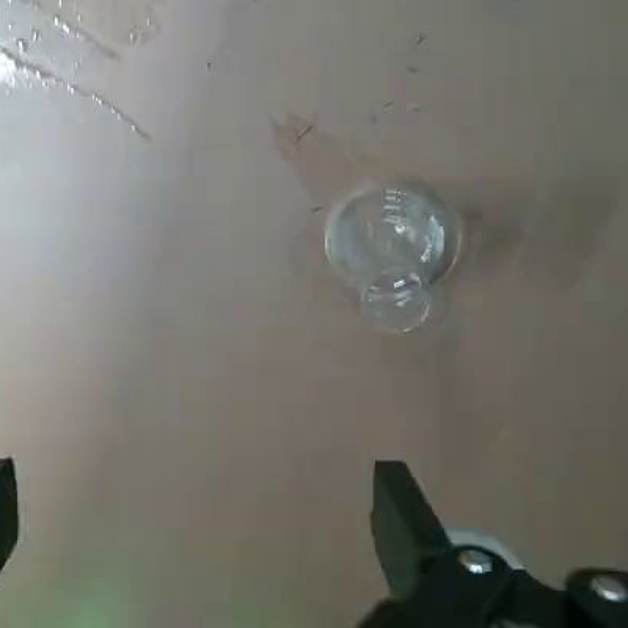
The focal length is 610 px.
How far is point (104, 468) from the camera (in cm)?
54.9
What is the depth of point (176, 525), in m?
0.550
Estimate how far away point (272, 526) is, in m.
0.532
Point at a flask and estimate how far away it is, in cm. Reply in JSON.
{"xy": [390, 248], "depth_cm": 44.9}
